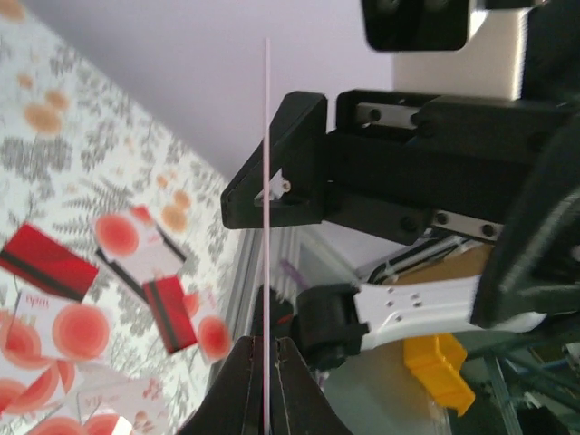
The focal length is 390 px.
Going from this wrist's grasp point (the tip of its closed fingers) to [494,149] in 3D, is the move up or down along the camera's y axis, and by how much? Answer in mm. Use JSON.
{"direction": "up", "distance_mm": 60}

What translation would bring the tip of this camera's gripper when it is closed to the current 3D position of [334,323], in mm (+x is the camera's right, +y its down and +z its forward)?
(54, 82, 340)

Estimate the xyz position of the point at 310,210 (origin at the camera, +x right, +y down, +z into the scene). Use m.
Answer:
(0.010, -0.003, 0.196)

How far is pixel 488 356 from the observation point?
345.1cm

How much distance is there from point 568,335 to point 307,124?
425mm

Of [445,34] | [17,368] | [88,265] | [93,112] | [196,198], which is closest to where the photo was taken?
[445,34]

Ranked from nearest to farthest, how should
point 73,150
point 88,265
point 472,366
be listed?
1. point 88,265
2. point 73,150
3. point 472,366

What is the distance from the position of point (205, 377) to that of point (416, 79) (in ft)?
1.270

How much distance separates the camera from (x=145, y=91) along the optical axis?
1.936 ft

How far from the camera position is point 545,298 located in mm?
130

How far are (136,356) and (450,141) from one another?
356mm

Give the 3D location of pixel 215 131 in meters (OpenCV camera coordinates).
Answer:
(-0.128, -0.146, 0.659)

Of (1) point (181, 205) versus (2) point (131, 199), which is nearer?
(2) point (131, 199)

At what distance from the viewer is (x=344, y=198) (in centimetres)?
20.1

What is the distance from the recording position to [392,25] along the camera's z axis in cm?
15.9

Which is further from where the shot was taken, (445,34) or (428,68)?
(428,68)

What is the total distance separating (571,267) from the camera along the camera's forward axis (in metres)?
0.141

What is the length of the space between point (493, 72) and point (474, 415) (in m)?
3.510

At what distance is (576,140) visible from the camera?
0.403ft

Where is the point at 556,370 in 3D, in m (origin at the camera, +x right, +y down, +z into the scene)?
(2.037, 1.171, 3.156)

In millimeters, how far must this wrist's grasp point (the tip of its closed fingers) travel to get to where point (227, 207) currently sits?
66

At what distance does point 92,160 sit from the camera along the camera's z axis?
1.501ft

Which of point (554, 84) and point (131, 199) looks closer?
point (554, 84)

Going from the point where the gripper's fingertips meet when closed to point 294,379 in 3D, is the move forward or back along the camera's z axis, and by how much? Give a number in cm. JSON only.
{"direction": "back", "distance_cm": 2.5}

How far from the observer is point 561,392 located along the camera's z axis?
3.062 m

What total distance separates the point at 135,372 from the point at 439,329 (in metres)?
0.329

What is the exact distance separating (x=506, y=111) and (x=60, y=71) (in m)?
0.525
